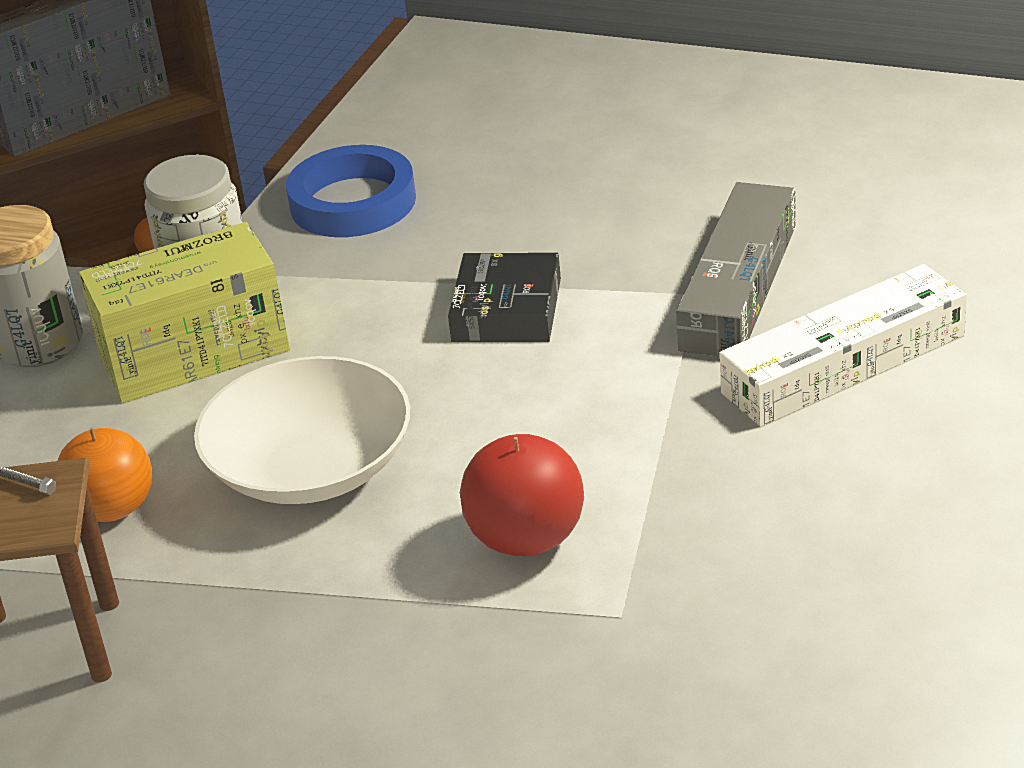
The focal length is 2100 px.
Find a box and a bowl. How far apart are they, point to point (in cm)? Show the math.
Box: at (842, 344), depth ~ 146.4 cm
Bowl: at (303, 428), depth ~ 149.5 cm
Offset across the image ~ 38.3 cm
Depth offset = 149.5 - 146.4 = 3.1 cm
Distance = sqrt(offset across the image**2 + depth offset**2) = sqrt(38.3**2 + 3.1**2) = 38.4 cm
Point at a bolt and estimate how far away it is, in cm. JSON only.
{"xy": [40, 484], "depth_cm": 127.8}
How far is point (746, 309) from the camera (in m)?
1.52
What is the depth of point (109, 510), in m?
1.41
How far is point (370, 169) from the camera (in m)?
1.76
